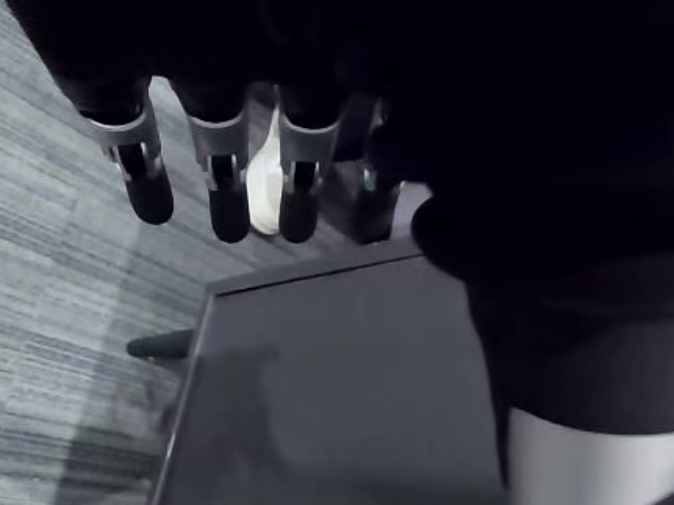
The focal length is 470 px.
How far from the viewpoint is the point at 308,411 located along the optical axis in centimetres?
29.7

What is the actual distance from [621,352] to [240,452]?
31.0 centimetres

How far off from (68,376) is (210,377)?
0.309m

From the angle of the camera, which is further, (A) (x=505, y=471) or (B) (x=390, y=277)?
(B) (x=390, y=277)

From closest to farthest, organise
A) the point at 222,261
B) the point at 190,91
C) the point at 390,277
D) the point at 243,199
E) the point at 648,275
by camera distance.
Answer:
the point at 648,275 < the point at 190,91 < the point at 243,199 < the point at 390,277 < the point at 222,261

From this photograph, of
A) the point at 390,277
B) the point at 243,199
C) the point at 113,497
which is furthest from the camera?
the point at 113,497

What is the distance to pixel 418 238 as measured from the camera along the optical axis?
9.1cm

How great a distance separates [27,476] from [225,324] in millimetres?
368

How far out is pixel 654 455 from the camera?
0.092m

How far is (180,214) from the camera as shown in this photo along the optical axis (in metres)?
0.749

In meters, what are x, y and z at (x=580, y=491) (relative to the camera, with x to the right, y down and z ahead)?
(0.054, 0.053, 0.103)

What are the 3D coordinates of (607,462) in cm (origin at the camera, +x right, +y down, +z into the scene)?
(5.5, 4.3, 9.5)

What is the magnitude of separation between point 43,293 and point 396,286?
0.518 meters

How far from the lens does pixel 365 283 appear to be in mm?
304

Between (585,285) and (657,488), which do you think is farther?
(657,488)

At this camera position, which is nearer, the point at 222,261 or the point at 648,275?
the point at 648,275

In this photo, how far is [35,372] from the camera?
568 millimetres

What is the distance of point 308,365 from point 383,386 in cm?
7.1

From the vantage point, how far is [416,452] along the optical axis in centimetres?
22.8

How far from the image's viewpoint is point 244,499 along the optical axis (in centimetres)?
31.0

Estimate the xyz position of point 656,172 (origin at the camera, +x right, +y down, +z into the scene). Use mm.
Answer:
(38, -9, 58)

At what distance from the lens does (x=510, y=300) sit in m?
0.081

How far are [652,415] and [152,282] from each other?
0.696 meters
